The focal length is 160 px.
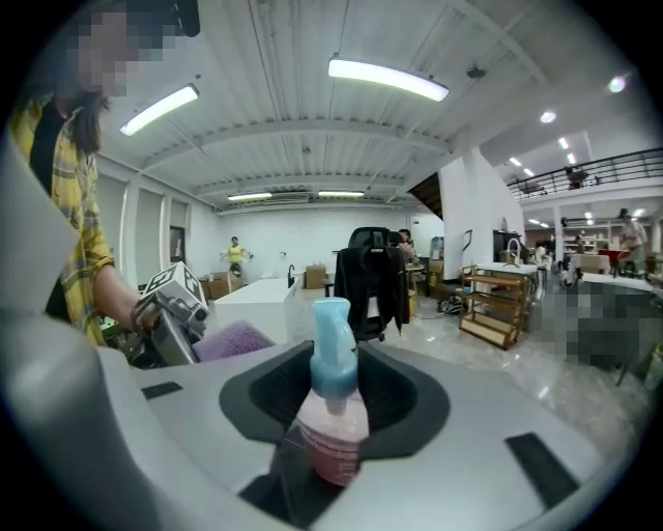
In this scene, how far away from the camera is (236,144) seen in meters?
2.024

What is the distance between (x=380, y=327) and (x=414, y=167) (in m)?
3.636

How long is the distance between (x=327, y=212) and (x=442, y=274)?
3781 mm

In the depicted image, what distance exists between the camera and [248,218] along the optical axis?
15.784 ft

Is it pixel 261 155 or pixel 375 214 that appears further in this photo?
pixel 375 214

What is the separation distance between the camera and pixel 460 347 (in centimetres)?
125.7

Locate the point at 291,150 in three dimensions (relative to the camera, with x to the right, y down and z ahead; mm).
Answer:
(-818, -2185, 2503)

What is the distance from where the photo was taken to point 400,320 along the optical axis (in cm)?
115.6

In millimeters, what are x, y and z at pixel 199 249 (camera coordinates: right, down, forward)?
(-3979, -507, 3736)

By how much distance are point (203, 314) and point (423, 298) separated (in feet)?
11.624

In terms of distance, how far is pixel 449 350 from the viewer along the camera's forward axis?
1276 millimetres

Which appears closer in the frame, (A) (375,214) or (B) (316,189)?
(B) (316,189)

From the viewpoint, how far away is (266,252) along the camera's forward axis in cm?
502.6

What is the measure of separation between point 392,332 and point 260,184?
13.742 feet

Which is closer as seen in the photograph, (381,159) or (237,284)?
(381,159)

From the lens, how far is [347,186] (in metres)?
4.035

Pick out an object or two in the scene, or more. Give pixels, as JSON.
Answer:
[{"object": "bottle", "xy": [332, 420]}]

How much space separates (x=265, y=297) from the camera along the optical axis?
5.046 feet
